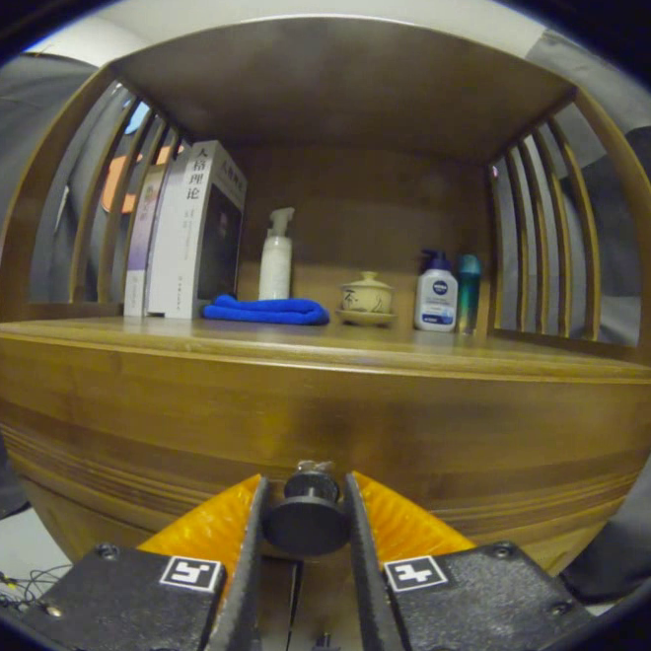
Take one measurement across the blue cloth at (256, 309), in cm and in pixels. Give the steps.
Actual span: about 14.1 cm
Opposite edges: (204, 307), (327, 313)
Span in the image = sqrt((327 - 204)^2 + (313 - 307)^2) = 123 px
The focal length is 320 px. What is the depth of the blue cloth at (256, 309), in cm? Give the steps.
Depth = focal length * actual span / span in the image = 320 * 14.1 / 123 = 36.7 cm
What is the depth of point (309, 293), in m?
0.484
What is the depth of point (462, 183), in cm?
42.4
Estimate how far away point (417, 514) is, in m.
0.099
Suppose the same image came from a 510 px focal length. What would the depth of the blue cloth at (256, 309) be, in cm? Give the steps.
Depth = focal length * actual span / span in the image = 510 * 14.1 / 123 = 58.5 cm
